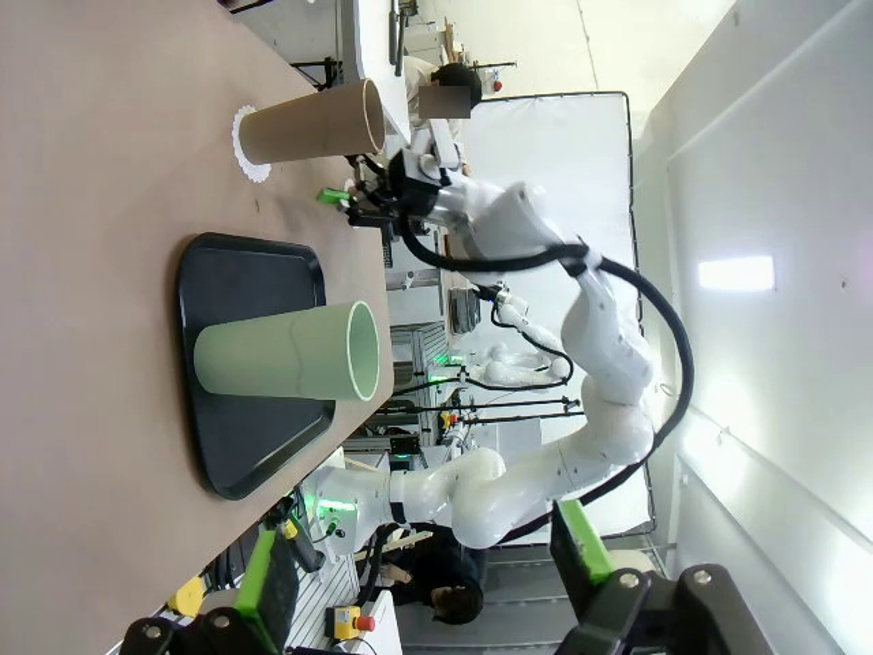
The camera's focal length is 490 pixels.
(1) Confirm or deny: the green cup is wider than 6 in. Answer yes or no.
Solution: No.
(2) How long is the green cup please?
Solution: 7.0 in.
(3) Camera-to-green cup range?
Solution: 15.6 in.
